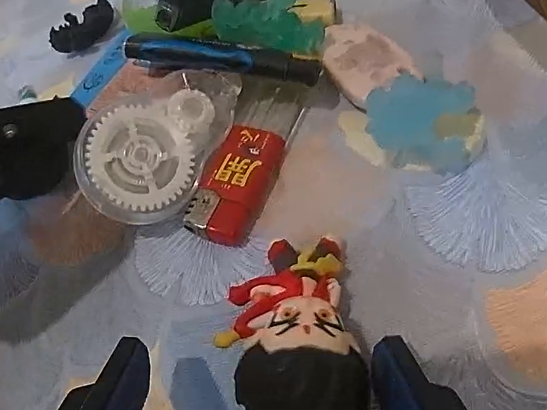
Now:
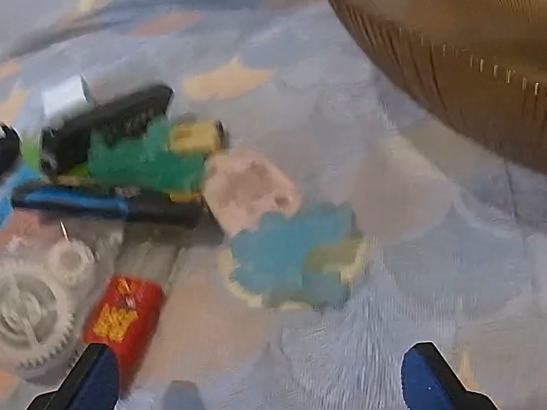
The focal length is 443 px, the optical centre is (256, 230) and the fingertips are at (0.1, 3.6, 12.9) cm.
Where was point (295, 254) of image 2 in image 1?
[423, 118]
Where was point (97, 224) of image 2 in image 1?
[215, 78]
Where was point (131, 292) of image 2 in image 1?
[254, 141]
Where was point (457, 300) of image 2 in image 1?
out of view
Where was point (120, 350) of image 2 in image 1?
[241, 197]
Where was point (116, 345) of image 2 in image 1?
[238, 190]
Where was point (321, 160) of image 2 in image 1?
[436, 43]
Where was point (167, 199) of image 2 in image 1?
[289, 58]
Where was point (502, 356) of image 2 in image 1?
out of view
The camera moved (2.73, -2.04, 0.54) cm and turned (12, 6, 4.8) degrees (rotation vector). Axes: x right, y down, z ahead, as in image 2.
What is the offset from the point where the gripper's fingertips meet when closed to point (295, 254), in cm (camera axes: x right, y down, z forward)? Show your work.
Same point in image 1: (423, 118)
Lens distortion: too large to triangulate
Estimated depth ≈ 14.7 cm
Right of the camera = (x − centre x) × depth / focal length = (295 − 256) × 14.7 / 443 = 1.3 cm
Down from the camera = (y − centre y) × depth / focal length = (254 − 230) × 14.7 / 443 = 0.8 cm
Offset = (right, down, depth) − fingertips = (1.3, 0.8, 14.7) − (0.1, 3.6, 12.9) = (1.2, -2.8, 1.8) cm
Between the fingers? no
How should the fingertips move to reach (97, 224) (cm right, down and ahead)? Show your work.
Same point in image 1: (215, 78)
Lens distortion: too large to triangulate
Estimated depth ≈ 17.6 cm
Right of the camera ≈ -6.6 cm
Down from the camera ≈ -0.3 cm
Offset = (right, down, depth) − fingertips = (-6.6, -0.3, 17.6) − (0.1, 3.6, 12.9) = (-6.7, -3.9, 4.7) cm
Between the fingers? no
